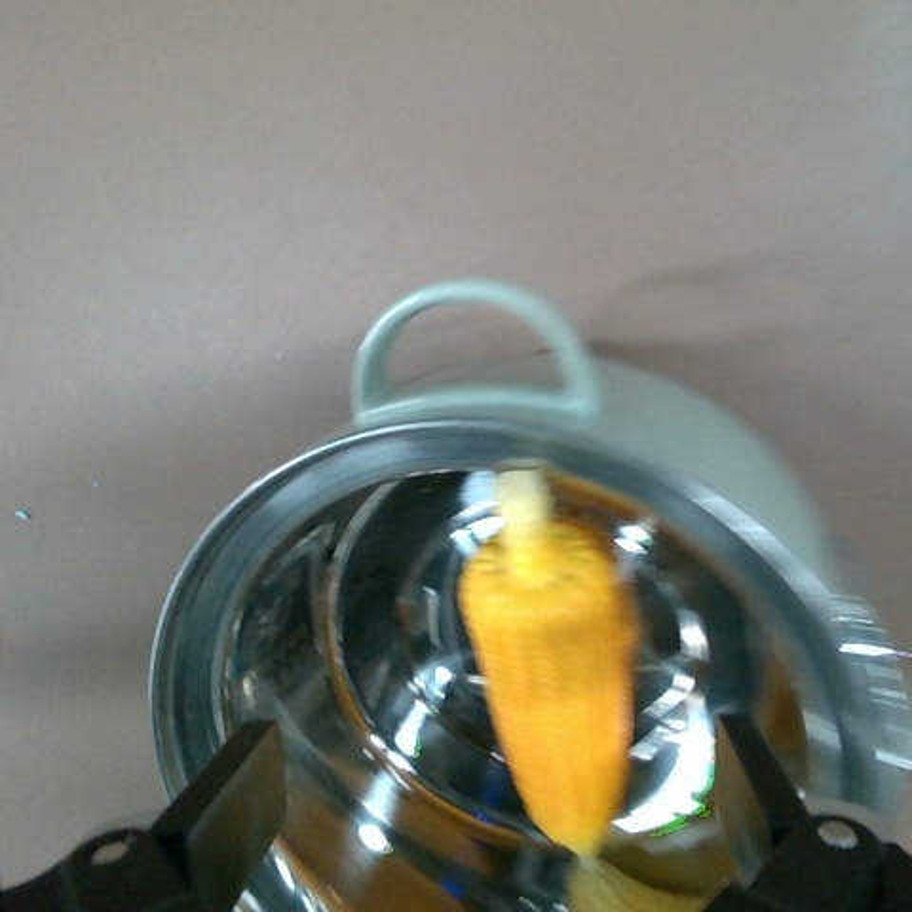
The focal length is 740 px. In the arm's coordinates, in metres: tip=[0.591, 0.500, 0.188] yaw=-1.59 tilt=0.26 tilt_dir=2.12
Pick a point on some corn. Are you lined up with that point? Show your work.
Corn: at (550, 612)
Going straight down, the gripper lands at: (576, 567)
Gap right in the picture ≈ -0.009 m
Gap up in the picture ≈ -0.015 m
Picture right, in the arm's axes = (cos(yaw), sin(yaw)) = (cos(-1.59), sin(-1.59)) = (-0.019, -1.000)
Picture up, in the arm's axes = (-sin(yaw), cos(yaw)) = (1.000, -0.019)
Move = gap right × picture right + gap up × picture up = -0.009 × (-0.019, -1.000) + (-0.015) × (1.000, -0.019) = (-0.015, 0.009) m
Target = tip + move = (0.591, 0.500) + (-0.015, 0.009) = (0.576, 0.509) m
Distance to move = √((-0.015)² + 0.009²) = 0.017 m
Lined up (within 0.02 m)? 0.017 < 0.02, so yes
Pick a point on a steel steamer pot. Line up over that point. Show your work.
Steel steamer pot: at (312, 612)
Going straight down, the gripper lands at: (576, 567)
Gap right in the picture ≈ -0.116 m
Gap up in the picture ≈ -0.039 m
Picture right, in the arm's axes = (cos(yaw), sin(yaw)) = (cos(-1.59), sin(-1.59)) = (-0.019, -1.000)
Picture up, in the arm's axes = (-sin(yaw), cos(yaw)) = (1.000, -0.019)
Move = gap right × picture right + gap up × picture up = -0.116 × (-0.019, -1.000) + (-0.039) × (1.000, -0.019) = (-0.037, 0.117) m
Target = tip + move = (0.591, 0.500) + (-0.037, 0.117) = (0.554, 0.617) m
Distance to move = √((-0.037)² + 0.117²) = 0.123 m
Lined up before moving (within 0.02 m)? 0.123 ≥ 0.02, so no
